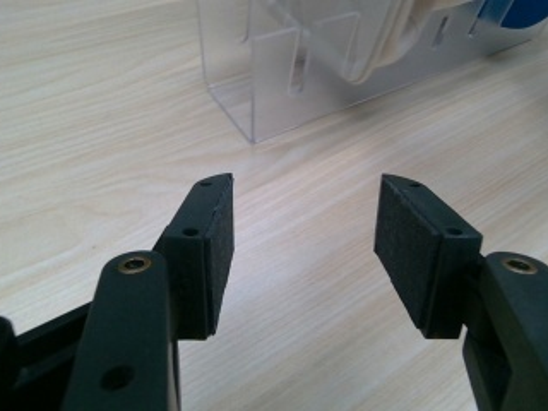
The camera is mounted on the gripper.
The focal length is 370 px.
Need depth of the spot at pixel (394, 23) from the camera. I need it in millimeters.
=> Approximately 173 mm
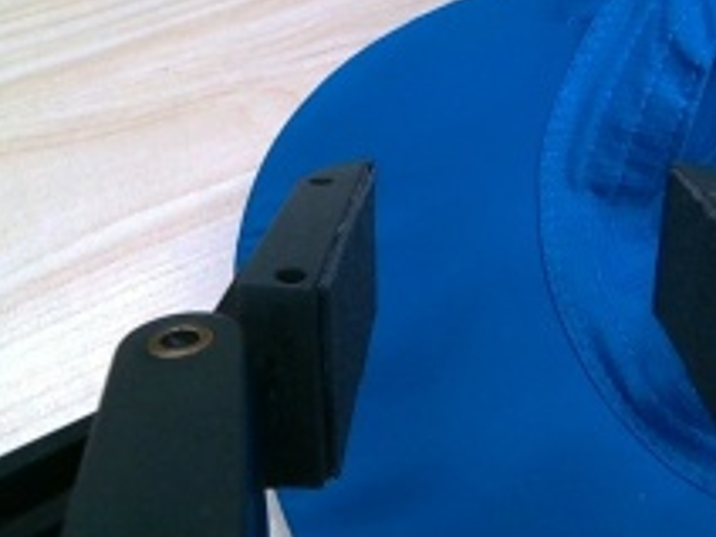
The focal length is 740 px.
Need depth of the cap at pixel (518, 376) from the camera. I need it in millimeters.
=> Approximately 155 mm
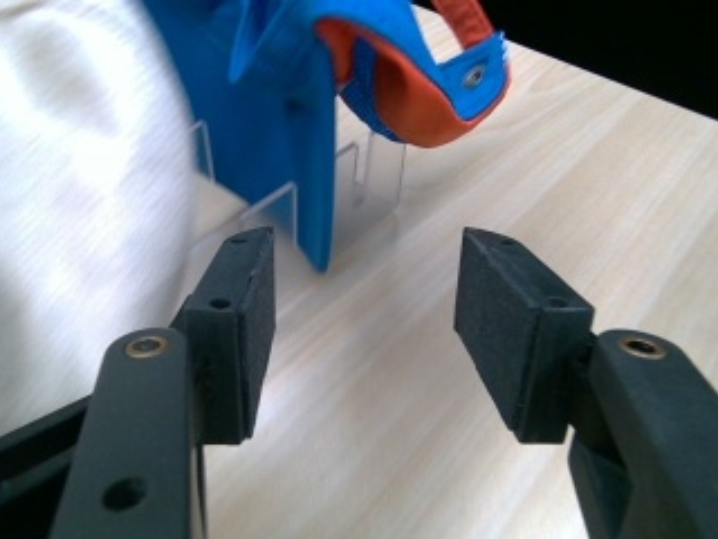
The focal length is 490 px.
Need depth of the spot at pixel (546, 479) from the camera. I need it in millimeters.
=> Approximately 201 mm
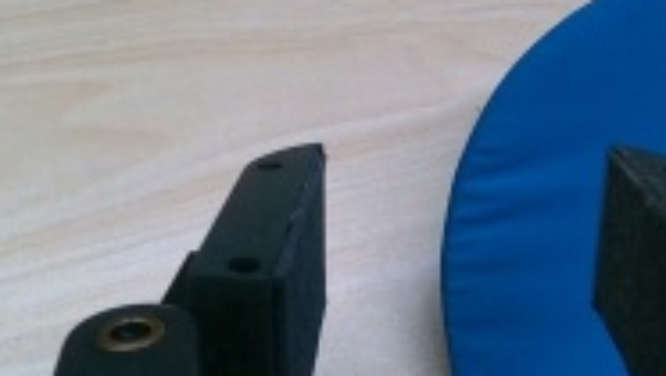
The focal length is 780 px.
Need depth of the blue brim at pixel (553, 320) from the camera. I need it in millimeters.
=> Approximately 155 mm
